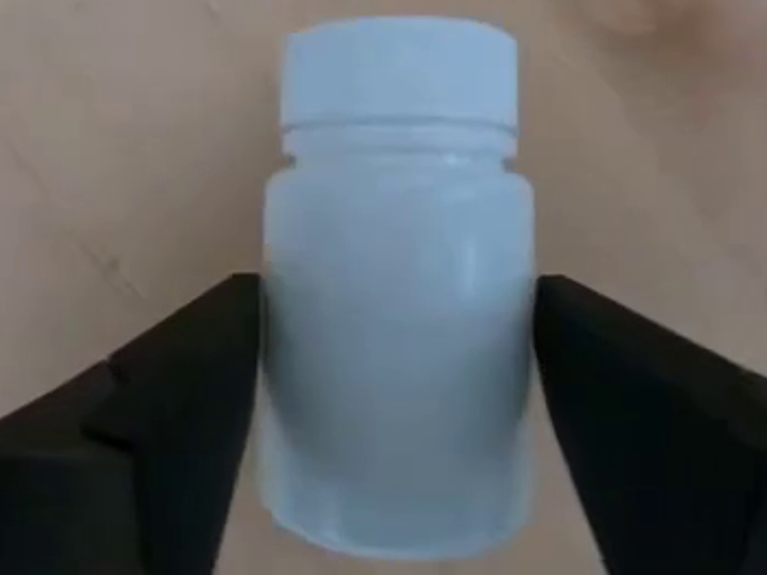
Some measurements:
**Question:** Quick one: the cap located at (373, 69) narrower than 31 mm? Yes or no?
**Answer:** Yes.

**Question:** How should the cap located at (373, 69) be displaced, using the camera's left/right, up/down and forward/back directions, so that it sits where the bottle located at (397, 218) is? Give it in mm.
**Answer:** Right by 3 mm, then down by 19 mm, then back by 1 mm.

